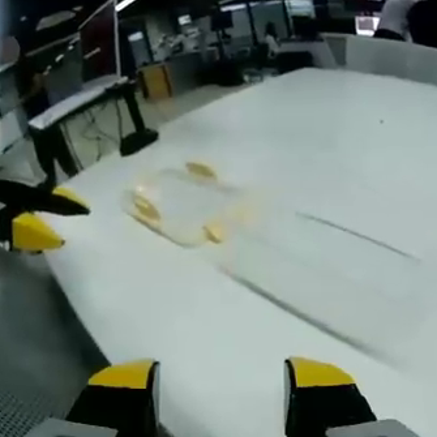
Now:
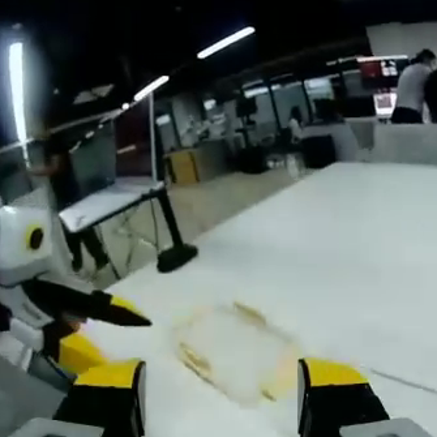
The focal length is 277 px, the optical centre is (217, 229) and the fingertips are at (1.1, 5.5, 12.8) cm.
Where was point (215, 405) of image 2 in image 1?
[160, 249]
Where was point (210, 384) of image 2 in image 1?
[156, 232]
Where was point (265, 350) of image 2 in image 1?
[215, 202]
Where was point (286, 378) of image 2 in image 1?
[232, 221]
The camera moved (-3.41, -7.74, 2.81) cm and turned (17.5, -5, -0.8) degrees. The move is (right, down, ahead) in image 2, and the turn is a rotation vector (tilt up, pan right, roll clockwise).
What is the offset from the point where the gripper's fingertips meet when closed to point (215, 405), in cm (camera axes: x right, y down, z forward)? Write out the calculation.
Same point in image 1: (160, 249)
Lens distortion: too large to triangulate
Depth ~ 25.4 cm
Right of the camera ~ -0.2 cm
Down from the camera ~ 18.9 cm
From the fingertips = (right, down, depth) - fingertips = (-0.2, 18.9, 25.4) - (1.1, 5.5, 12.8) = (-1.3, 13.4, 12.6) cm
Between the fingers? no
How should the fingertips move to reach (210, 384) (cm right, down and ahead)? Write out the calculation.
Same point in image 1: (156, 232)
Lens distortion: too large to triangulate
Depth ~ 28.3 cm
Right of the camera ~ -0.8 cm
Down from the camera ~ 17.8 cm
From the fingertips = (right, down, depth) - fingertips = (-0.8, 17.8, 28.3) - (1.1, 5.5, 12.8) = (-1.9, 12.3, 15.5) cm
Between the fingers? no
